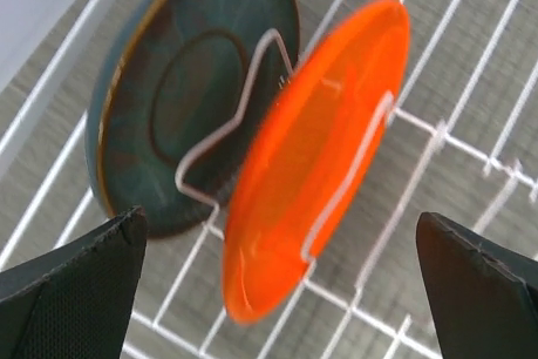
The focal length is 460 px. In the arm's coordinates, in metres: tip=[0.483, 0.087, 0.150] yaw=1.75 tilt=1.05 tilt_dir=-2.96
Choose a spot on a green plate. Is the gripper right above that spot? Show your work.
Green plate: at (169, 87)
Where the gripper would land: (287, 229)
Offset right in the picture ≈ -0.048 m
Offset up in the picture ≈ 0.055 m
Picture right, in the arm's axes = (cos(yaw), sin(yaw)) = (cos(1.75), sin(1.75)) = (-0.178, 0.984)
Picture up, in the arm's axes = (-sin(yaw), cos(yaw)) = (-0.984, -0.178)
Move = offset right × picture right + offset up × picture up = -0.048 × (-0.178, 0.984) + 0.055 × (-0.984, -0.178) = (-0.046, -0.057) m
New position = tip + move = (0.483, 0.087) + (-0.046, -0.057) = (0.437, 0.030) m
Length of the move = √((-0.046)² + (-0.057)²) = 0.073 m
Lined up (within 0.02 m)? 0.073 ≥ 0.02, so no
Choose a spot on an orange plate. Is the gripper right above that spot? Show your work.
Orange plate: at (351, 73)
Where the gripper would land: (287, 229)
Offset right in the picture ≈ 0.027 m
Offset up in the picture ≈ 0.066 m
Picture right, in the arm's axes = (cos(yaw), sin(yaw)) = (cos(1.75), sin(1.75)) = (-0.178, 0.984)
Picture up, in the arm's axes = (-sin(yaw), cos(yaw)) = (-0.984, -0.178)
Move = offset right × picture right + offset up × picture up = 0.027 × (-0.178, 0.984) + 0.066 × (-0.984, -0.178) = (-0.070, 0.015) m
New position = tip + move = (0.483, 0.087) + (-0.070, 0.015) = (0.413, 0.102) m
Length of the move = √((-0.070)² + 0.015²) = 0.072 m
Lined up (within 0.02 m)? 0.072 ≥ 0.02, so no
